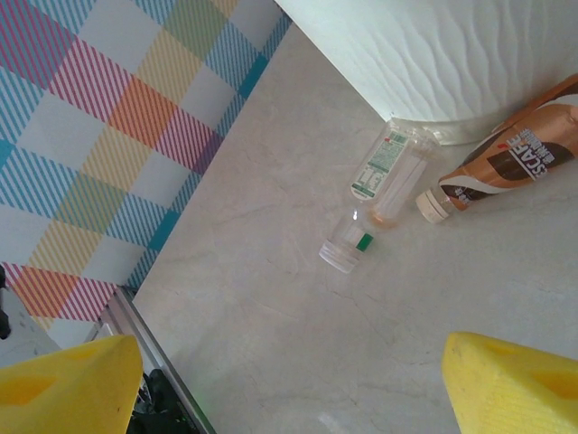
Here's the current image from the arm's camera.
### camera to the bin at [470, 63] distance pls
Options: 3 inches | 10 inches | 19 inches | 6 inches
10 inches

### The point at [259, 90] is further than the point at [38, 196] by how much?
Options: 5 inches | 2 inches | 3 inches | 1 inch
3 inches

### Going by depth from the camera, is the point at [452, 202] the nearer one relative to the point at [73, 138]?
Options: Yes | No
Yes

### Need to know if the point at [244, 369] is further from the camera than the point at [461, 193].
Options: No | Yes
Yes

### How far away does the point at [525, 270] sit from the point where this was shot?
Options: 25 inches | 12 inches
12 inches

